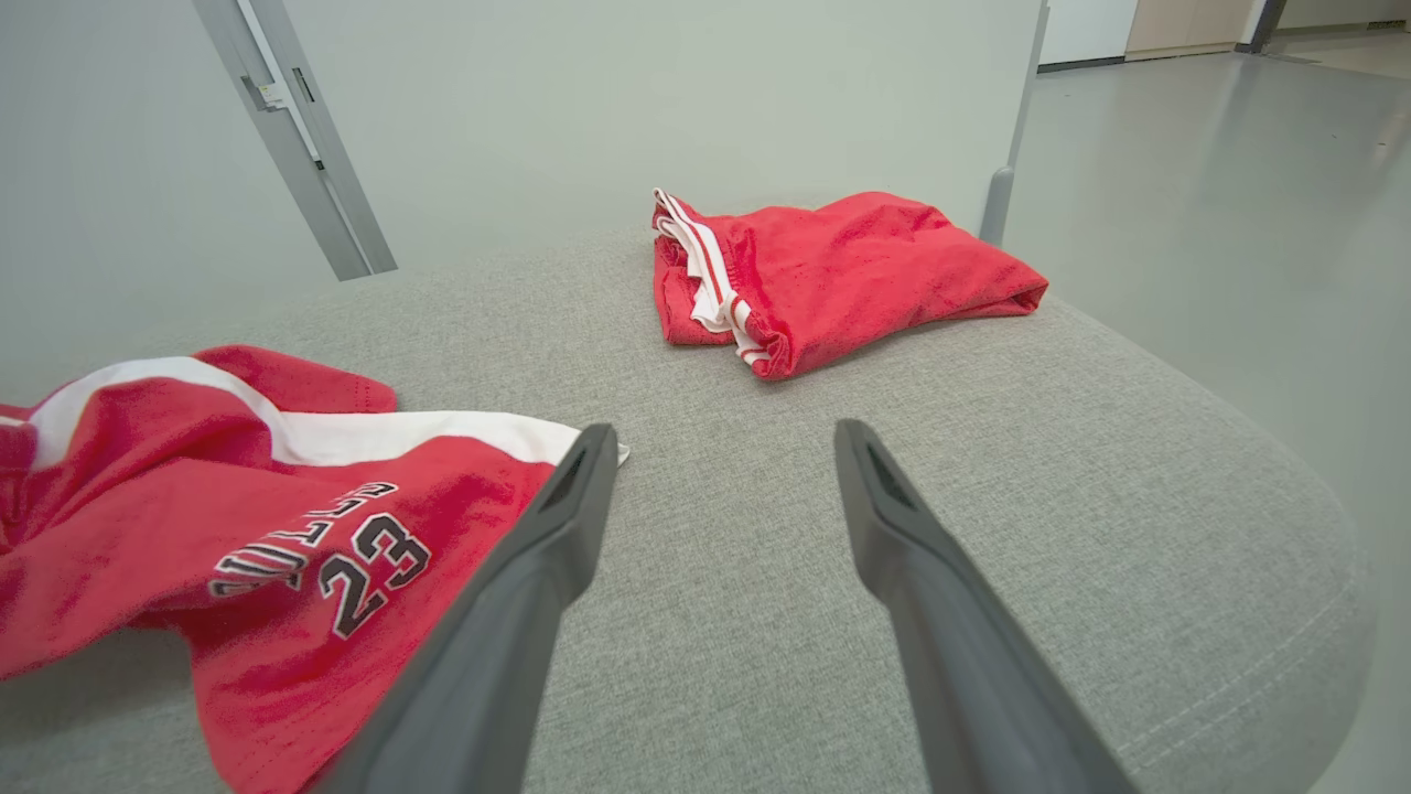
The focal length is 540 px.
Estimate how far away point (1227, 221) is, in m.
1.767
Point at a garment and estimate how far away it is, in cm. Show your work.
Pixel: (790, 282)
Opposite edges: (654, 283), (1046, 287)
Apparent span = √((1046 - 654)² + (287 - 283)²) = 392 px
True span ≈ 23.1 cm
Distance = focal length × true span / apparent span = 540 × 23.1 / 392 = 31.8 cm
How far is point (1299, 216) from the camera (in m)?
1.748
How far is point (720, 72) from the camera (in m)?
0.702
